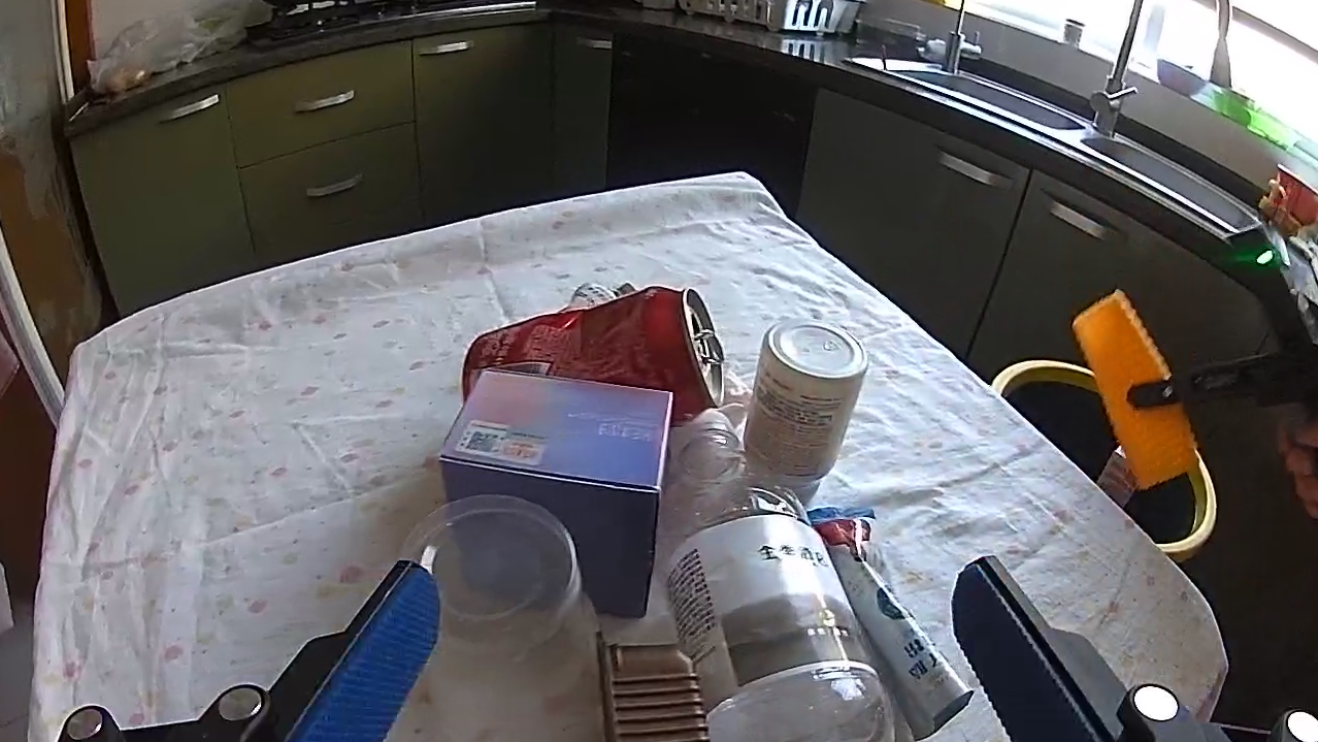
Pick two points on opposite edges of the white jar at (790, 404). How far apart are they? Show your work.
Real size ≈ 4.4 cm
Edges: (753, 392), (849, 425)
Apparent size = √((849 − 753)² + (425 − 392)²) = 102 px
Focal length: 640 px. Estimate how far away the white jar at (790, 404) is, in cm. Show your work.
Depth = focal length × real size ÷ apparent size = 640 × 4.4 ÷ 102 = 27.6 cm
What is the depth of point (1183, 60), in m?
0.882
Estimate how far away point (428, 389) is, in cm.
34.6
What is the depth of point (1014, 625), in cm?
8.6
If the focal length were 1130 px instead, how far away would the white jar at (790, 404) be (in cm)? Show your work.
Depth = focal length × real size ÷ apparent size = 1130 × 4.4 ÷ 102 = 48.7 cm
